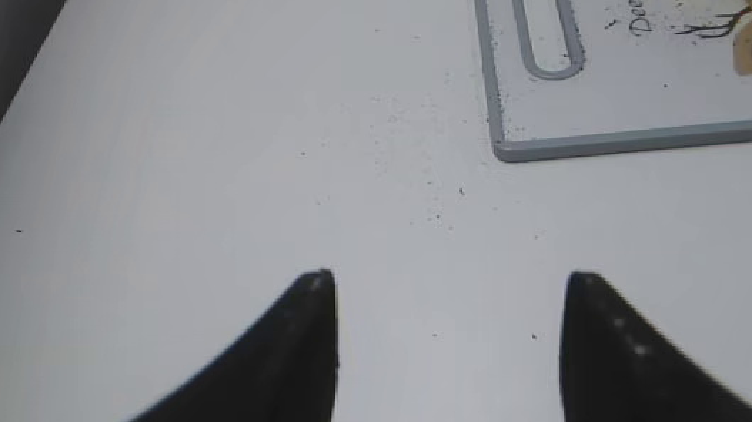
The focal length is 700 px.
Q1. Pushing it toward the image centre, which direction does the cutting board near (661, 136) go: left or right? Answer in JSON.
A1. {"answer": "left"}

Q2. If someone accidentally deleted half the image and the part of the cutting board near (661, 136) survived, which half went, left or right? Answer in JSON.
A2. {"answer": "left"}

